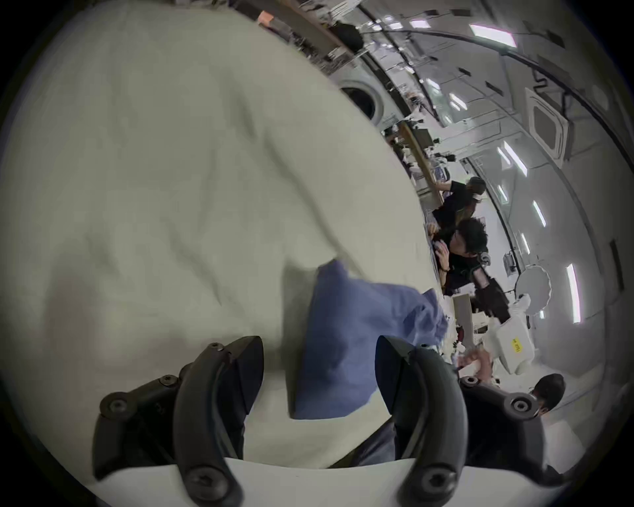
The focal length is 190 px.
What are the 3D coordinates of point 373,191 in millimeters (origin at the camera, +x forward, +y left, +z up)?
(359, -115, 127)

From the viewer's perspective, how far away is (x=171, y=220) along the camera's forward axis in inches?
3.32

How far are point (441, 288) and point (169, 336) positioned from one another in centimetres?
108.8

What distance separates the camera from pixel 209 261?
0.10 meters

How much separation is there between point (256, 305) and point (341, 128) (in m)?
0.41

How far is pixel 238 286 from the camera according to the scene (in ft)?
0.35

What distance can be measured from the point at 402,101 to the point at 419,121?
5.68m

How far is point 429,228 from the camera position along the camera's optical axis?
2.949 ft

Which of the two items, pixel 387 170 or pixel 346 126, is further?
pixel 387 170

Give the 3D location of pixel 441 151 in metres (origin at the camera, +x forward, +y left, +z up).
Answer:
(4.705, -4.103, 3.390)

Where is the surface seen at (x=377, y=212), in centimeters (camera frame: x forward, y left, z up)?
(33.2, -11.1, 7.8)

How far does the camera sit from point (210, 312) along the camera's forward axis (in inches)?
3.50

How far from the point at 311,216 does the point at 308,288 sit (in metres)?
0.07

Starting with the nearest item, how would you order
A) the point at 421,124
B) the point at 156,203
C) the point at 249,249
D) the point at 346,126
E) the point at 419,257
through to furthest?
1. the point at 156,203
2. the point at 249,249
3. the point at 346,126
4. the point at 419,257
5. the point at 421,124

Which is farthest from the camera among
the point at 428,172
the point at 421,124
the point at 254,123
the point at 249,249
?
the point at 421,124

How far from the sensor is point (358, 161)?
0.35m

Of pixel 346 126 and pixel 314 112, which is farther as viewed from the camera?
pixel 346 126

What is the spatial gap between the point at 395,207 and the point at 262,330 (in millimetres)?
468

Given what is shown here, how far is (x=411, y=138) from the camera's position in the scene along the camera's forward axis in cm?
116.5

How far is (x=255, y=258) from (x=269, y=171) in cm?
8.2

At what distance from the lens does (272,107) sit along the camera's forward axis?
18.6 centimetres

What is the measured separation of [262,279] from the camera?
0.12m
